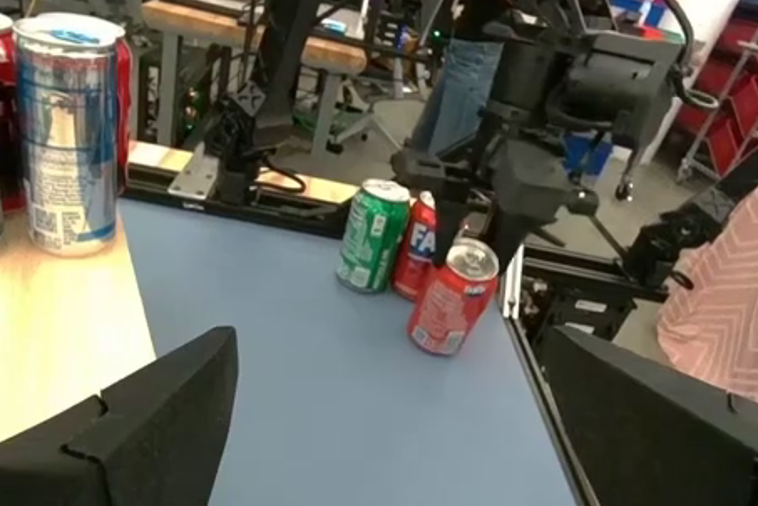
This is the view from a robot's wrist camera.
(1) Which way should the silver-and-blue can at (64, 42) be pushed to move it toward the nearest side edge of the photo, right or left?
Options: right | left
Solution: left
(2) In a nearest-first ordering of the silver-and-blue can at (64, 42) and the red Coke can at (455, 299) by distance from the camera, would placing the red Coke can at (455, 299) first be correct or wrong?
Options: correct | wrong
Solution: wrong
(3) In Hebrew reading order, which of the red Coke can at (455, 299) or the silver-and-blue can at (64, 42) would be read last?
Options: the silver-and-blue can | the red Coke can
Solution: the silver-and-blue can
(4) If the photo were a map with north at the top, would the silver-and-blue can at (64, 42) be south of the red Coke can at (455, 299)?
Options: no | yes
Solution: no
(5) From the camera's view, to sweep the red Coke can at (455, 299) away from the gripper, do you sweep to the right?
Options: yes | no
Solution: yes
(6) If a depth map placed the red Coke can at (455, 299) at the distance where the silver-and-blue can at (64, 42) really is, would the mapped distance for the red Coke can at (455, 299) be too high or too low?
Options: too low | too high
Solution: too low
